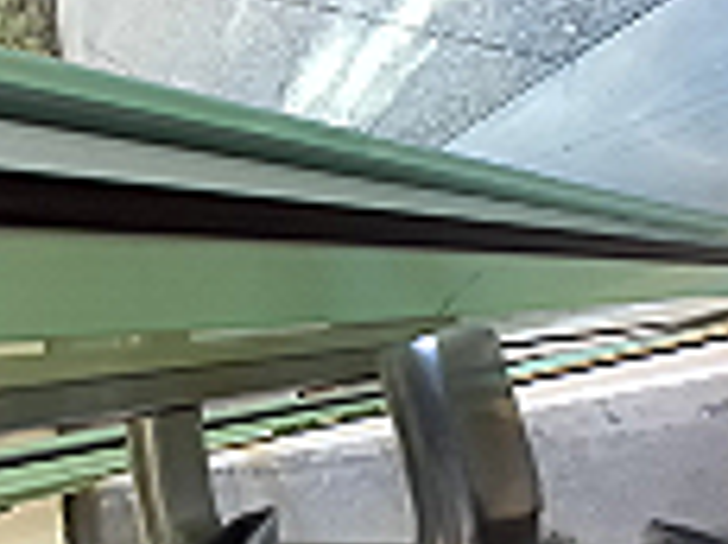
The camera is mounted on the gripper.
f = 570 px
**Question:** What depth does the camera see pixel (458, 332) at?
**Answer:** 15.6 cm

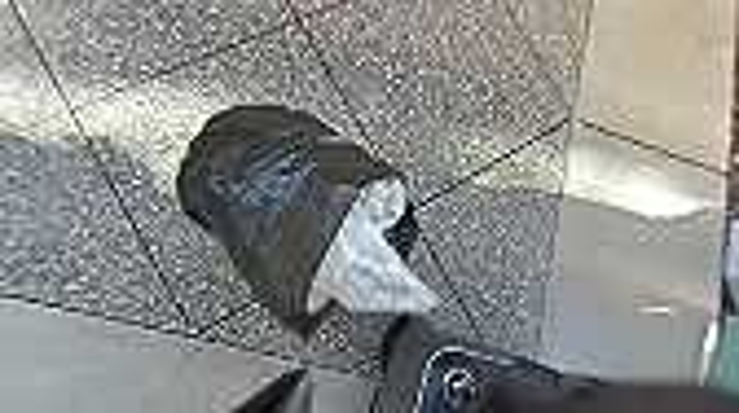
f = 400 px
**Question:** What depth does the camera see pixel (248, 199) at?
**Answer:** 57.0 cm

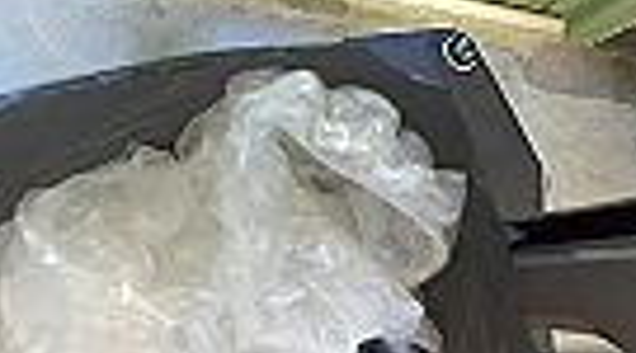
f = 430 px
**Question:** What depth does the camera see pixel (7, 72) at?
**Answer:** 64.6 cm

